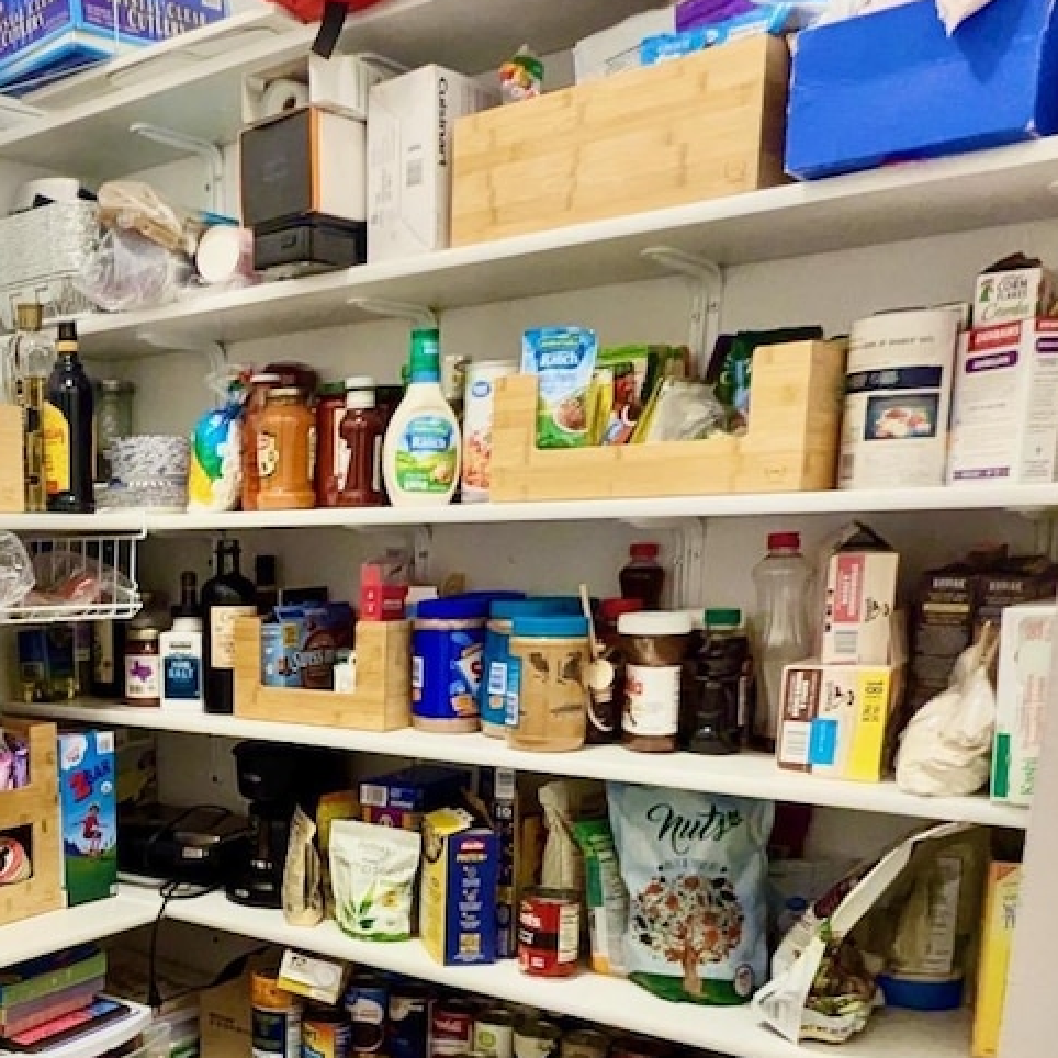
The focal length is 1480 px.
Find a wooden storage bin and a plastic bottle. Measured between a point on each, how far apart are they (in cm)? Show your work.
Wooden storage bin: at (690, 468), depth ≈ 175.1 cm
Plastic bottle: at (780, 626), depth ≈ 189.6 cm
Offset in the image plane ≈ 22.8 cm
Depth offset = 189.6 - 175.1 = 14.5 cm
Distance = √(offset in the image plane² + depth offset²) = √(22.8² + 14.5²) = 27.0 cm
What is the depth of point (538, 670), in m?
1.89
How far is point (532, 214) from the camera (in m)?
1.84
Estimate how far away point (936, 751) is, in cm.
159.0
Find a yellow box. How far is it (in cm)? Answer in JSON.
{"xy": [995, 958], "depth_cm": 164.3}
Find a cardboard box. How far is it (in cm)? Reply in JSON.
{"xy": [947, 80], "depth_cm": 150.7}
